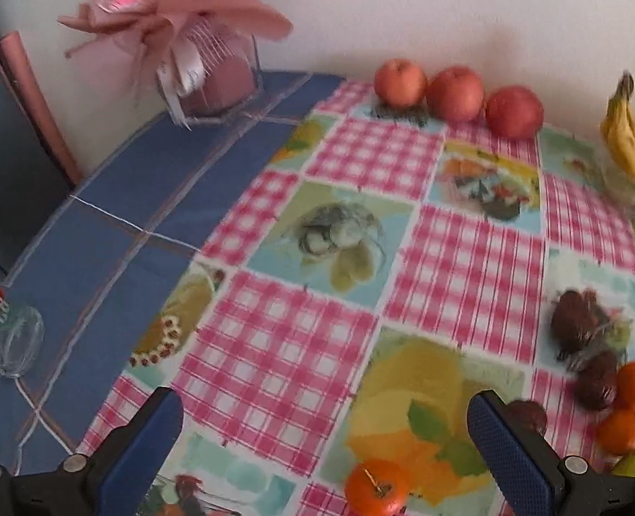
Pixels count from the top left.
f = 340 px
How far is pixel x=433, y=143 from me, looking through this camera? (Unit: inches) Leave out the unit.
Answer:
13.8
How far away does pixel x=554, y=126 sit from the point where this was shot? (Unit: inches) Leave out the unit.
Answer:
15.0
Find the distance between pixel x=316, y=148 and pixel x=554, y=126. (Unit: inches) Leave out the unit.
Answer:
13.7
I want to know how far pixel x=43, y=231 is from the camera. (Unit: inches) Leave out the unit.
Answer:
14.1
